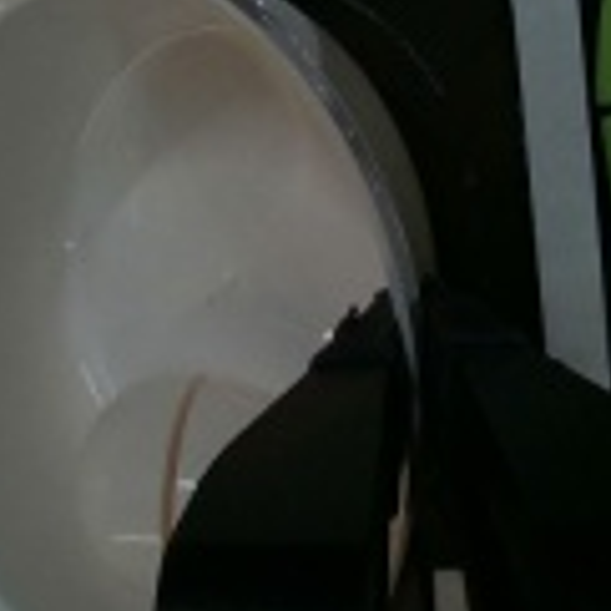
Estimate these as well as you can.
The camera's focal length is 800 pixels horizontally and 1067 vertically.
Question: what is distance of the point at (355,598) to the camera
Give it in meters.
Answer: 0.072 meters.

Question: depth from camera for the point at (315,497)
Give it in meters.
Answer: Depth: 0.083 meters.

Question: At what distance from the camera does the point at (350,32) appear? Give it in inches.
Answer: Roughly 6.5 inches.

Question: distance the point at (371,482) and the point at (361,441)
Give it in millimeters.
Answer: Approximately 8 millimeters.

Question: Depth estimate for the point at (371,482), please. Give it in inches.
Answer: Its depth is about 3.3 inches.

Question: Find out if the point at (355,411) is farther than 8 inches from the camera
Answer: no

